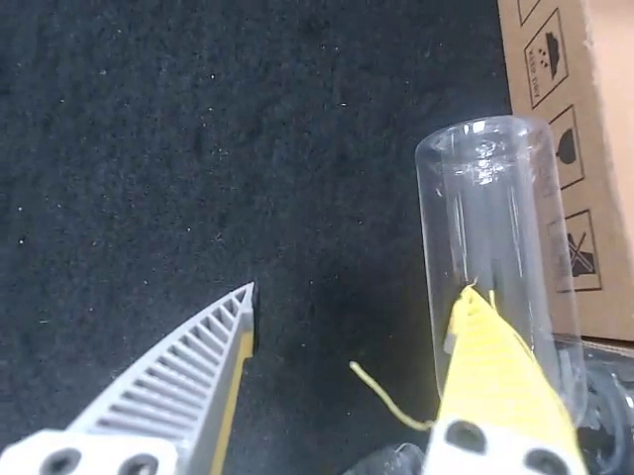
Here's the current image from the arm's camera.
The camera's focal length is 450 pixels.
In this photo, of the spot at pixel column 536, row 404 and the spot at pixel column 138, row 332, the more distant one is the spot at pixel column 138, row 332.
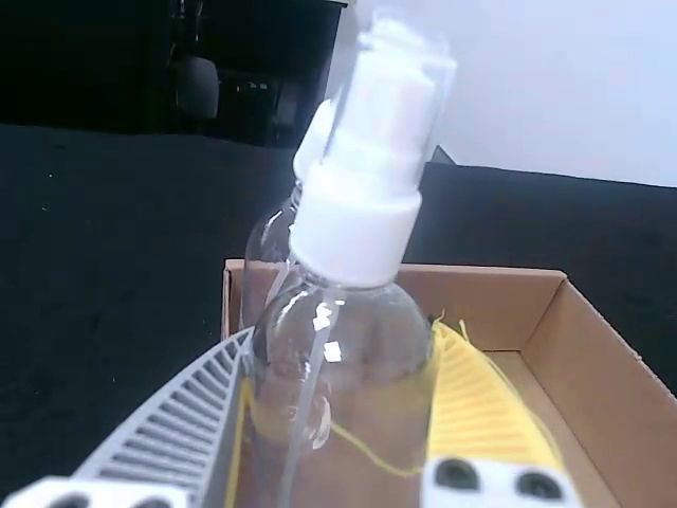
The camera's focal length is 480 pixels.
In this photo, of the spot at pixel column 56, row 442 and the spot at pixel column 148, row 73, the more distant one is the spot at pixel column 148, row 73.
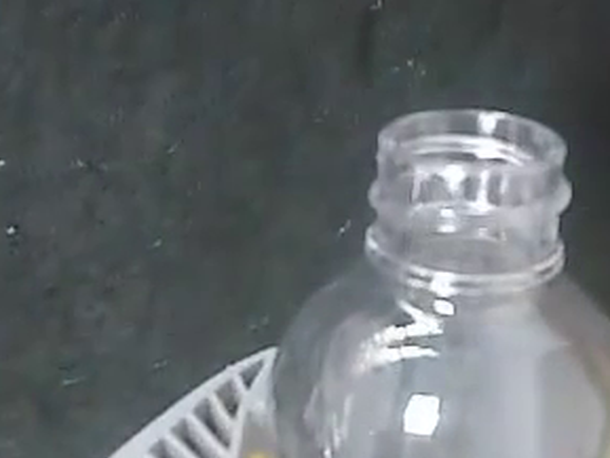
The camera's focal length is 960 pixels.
In this photo, of the spot at pixel column 524, row 361 and the spot at pixel column 530, row 83, the more distant one is the spot at pixel column 530, row 83.
